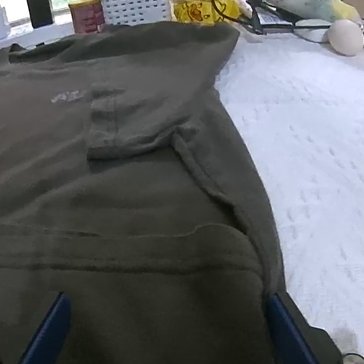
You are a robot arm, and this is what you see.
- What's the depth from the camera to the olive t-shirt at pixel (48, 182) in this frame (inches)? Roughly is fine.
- Approximately 7 in.
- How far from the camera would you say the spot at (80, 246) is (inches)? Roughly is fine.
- Approximately 6 in.
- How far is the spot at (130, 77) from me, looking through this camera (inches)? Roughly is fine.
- Approximately 11 in.
